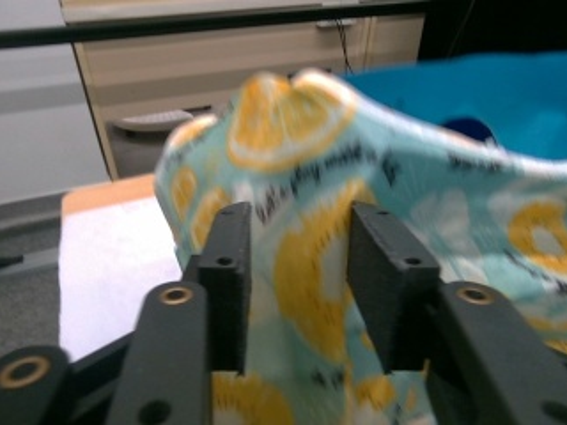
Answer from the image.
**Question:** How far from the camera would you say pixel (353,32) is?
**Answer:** 64.6 inches

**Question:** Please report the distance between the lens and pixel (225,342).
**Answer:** 3.0 inches

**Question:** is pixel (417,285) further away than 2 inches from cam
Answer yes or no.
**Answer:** Yes

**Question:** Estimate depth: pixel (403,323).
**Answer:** 3.0 inches

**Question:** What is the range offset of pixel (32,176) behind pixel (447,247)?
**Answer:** 48.2 inches

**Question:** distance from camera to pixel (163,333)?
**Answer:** 2.3 inches

